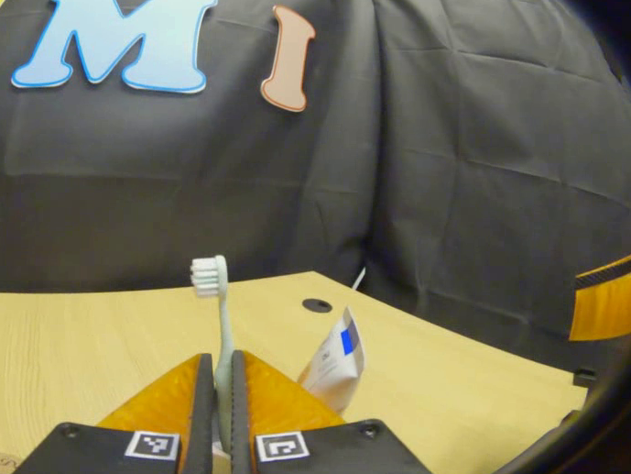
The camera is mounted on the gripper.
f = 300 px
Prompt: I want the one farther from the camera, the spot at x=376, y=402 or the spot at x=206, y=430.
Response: Between the spot at x=376, y=402 and the spot at x=206, y=430, the one lying at greater depth is the spot at x=376, y=402.

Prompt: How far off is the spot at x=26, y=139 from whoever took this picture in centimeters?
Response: The spot at x=26, y=139 sits 28.5 cm from the camera.

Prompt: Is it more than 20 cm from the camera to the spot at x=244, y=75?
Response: yes

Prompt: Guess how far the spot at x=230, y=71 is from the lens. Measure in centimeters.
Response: In camera coordinates, the spot at x=230, y=71 has a depth of 53.4 cm.

